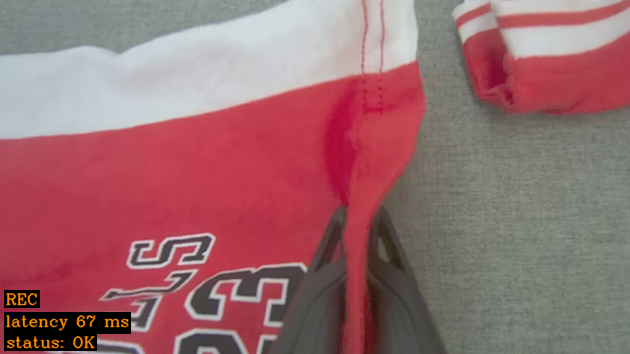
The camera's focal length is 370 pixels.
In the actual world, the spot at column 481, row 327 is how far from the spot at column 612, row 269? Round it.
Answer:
5 centimetres
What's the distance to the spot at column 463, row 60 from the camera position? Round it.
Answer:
14 centimetres
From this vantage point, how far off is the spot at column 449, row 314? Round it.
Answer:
11 centimetres
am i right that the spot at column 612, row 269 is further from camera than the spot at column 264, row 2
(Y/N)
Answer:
N
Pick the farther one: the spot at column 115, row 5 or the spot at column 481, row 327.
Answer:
the spot at column 115, row 5
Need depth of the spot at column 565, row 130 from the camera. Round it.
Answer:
12 centimetres
